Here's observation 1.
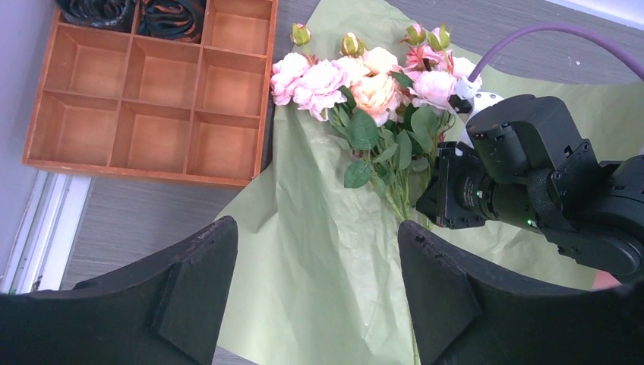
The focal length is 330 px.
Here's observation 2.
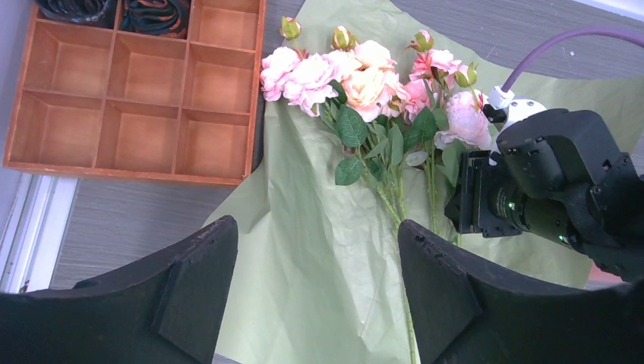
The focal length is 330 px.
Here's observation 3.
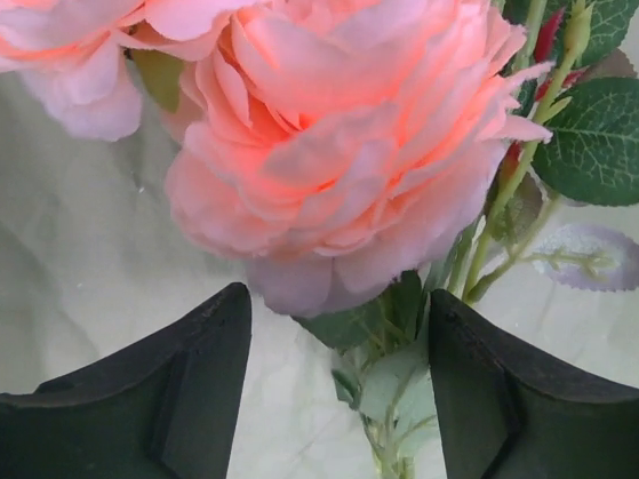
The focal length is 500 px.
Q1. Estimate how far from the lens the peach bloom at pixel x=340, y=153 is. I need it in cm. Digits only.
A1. 8.4

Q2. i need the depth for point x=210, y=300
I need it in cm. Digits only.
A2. 13.0

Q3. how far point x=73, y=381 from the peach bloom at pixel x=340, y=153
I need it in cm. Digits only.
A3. 5.6

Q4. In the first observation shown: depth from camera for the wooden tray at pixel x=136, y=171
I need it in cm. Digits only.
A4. 37.7

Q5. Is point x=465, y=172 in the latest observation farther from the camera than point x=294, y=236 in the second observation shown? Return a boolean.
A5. false

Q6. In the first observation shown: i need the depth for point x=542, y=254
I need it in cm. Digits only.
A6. 46.3

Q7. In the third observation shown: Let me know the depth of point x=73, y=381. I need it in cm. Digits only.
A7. 7.8

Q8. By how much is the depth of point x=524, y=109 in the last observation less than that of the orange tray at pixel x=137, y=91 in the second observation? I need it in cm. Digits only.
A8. 30.5

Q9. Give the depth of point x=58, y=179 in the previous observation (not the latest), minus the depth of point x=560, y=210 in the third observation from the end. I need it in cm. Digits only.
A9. 16.8

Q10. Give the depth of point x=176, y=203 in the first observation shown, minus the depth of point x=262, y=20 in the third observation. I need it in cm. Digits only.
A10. 34.2

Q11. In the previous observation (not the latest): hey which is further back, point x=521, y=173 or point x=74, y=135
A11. point x=74, y=135

